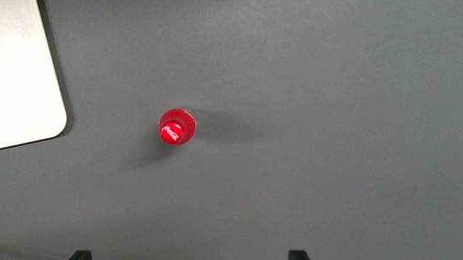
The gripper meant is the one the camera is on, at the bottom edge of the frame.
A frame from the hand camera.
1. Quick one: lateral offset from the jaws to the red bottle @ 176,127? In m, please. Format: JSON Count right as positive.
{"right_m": -0.031}
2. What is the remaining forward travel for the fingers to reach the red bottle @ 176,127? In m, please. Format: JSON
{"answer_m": 0.274}
